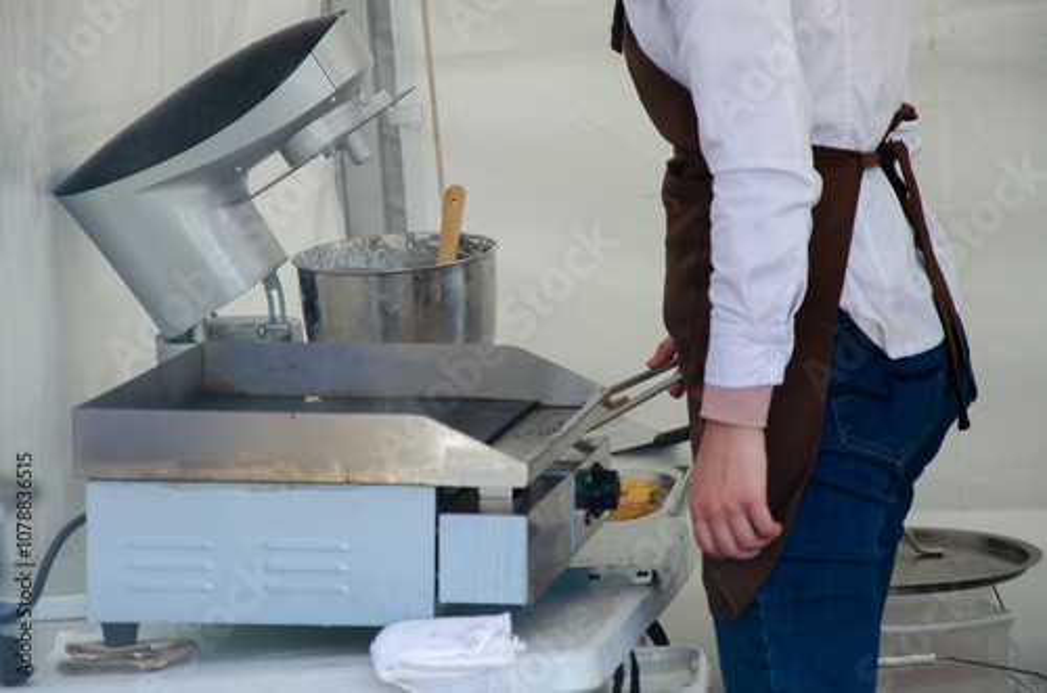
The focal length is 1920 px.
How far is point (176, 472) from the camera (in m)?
2.05
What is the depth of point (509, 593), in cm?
203.4
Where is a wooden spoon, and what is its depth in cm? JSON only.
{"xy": [451, 225], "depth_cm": 288.4}
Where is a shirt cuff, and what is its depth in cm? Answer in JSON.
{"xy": [738, 405], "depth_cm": 203.1}
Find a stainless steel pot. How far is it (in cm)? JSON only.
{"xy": [398, 289], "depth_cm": 266.5}
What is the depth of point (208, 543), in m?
2.05
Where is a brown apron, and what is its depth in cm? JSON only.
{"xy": [809, 317], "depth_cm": 210.3}
